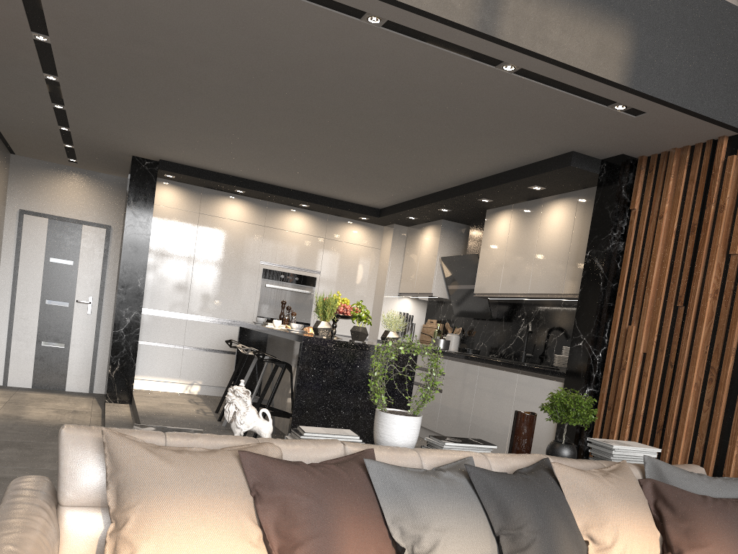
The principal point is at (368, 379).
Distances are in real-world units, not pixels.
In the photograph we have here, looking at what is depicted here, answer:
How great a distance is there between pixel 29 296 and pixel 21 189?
1.21m

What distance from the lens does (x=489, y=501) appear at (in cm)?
232

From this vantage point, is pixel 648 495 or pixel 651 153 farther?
pixel 651 153

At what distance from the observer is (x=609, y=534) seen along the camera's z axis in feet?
8.04

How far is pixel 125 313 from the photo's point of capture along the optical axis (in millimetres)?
6511

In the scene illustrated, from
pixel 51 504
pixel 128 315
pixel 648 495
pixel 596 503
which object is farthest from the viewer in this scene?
pixel 128 315

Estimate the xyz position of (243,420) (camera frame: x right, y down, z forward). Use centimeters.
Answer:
(-51, 17, 254)

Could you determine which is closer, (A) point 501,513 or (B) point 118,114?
(A) point 501,513

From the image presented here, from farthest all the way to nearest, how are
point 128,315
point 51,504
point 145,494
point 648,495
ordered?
point 128,315, point 648,495, point 51,504, point 145,494

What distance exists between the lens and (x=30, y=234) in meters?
7.29

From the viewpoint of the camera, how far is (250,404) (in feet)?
8.40

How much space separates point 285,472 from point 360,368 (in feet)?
8.39

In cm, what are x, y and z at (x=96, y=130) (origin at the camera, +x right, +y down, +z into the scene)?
(-241, -220, 557)

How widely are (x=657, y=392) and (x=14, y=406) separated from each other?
19.2ft

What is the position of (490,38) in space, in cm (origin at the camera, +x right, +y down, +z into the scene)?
(55, -156, 288)

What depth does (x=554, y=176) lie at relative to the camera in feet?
15.1

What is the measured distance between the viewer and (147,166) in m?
6.41

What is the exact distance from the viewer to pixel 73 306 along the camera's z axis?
7.57m

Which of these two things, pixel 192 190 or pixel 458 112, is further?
pixel 192 190

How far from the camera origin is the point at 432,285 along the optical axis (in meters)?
6.91

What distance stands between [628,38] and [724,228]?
1.20 m

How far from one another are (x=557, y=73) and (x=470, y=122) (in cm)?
93

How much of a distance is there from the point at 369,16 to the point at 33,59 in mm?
2455
